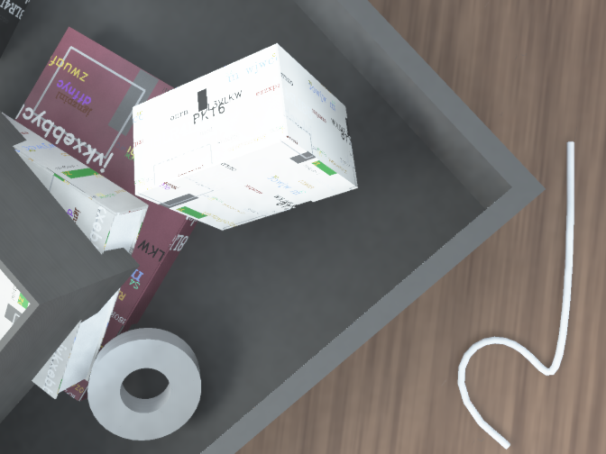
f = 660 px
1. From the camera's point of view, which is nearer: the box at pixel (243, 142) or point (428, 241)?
The box at pixel (243, 142).
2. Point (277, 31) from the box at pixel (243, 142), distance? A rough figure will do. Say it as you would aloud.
Seventeen centimetres.
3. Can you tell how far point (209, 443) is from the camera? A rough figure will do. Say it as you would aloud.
Forty-five centimetres.
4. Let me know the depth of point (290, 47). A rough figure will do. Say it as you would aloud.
Forty-six centimetres.
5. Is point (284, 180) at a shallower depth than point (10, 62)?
Yes.
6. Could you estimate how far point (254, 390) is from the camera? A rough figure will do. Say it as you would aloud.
Forty-five centimetres.
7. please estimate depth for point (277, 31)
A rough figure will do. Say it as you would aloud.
Forty-six centimetres.
